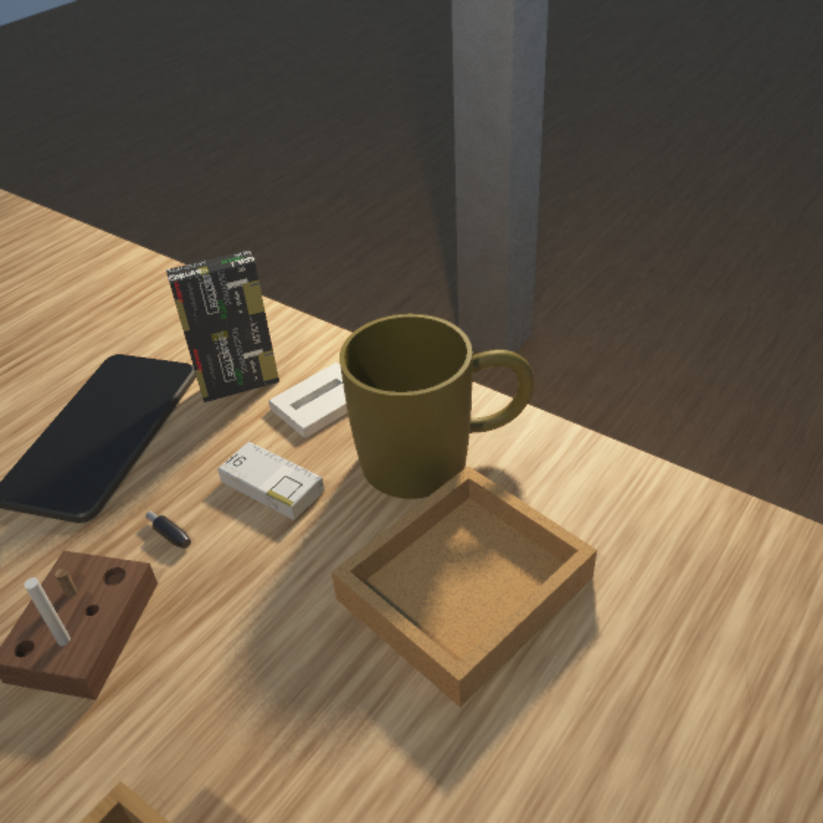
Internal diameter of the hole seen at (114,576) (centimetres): 1.3
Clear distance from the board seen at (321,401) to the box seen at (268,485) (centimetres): 3.1
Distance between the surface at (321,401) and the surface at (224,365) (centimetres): 7.4
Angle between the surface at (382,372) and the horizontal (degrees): 88
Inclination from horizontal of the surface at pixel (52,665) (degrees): 1
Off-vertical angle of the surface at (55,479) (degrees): 90
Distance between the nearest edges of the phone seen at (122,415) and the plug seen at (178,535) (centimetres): 3.3
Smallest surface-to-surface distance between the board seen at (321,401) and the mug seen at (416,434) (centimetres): 3.2
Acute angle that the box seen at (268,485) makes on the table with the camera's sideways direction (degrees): 35
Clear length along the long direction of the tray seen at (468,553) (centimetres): 9.5
